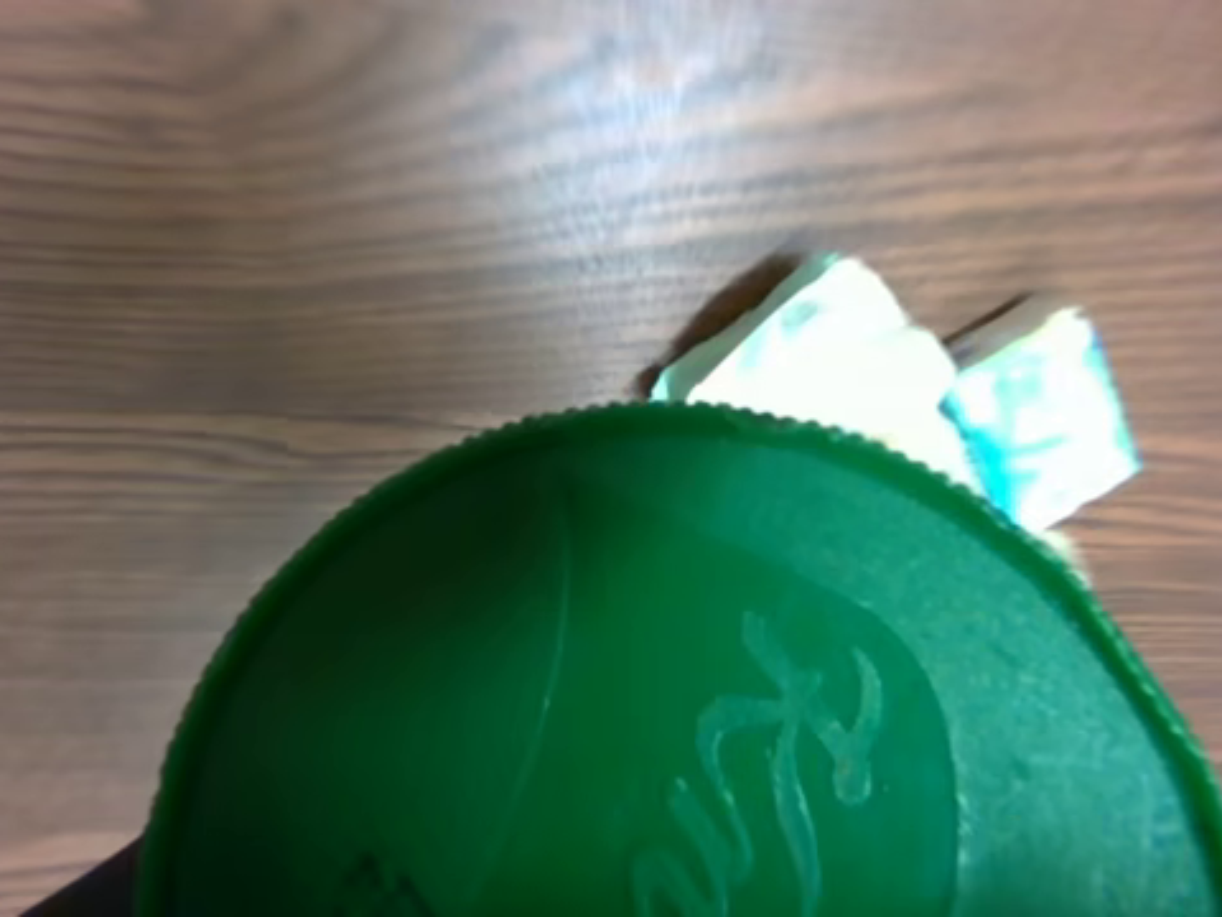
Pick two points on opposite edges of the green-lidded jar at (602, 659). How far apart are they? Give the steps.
Actual size ≈ 6.5 cm
Edges: (215, 659), (1136, 659)
Apparent size = 1136 - 215 = 921 px
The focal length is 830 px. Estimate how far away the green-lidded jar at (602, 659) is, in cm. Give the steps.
Distance = focal length × actual size / apparent size = 830 × 6.5 / 921 = 5.9 cm
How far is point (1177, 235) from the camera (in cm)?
30.9
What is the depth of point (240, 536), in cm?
27.9
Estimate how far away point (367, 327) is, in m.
0.264
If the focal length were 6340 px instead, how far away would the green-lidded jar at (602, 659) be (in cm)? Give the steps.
Distance = focal length × actual size / apparent size = 6340 × 6.5 / 921 = 44.7 cm
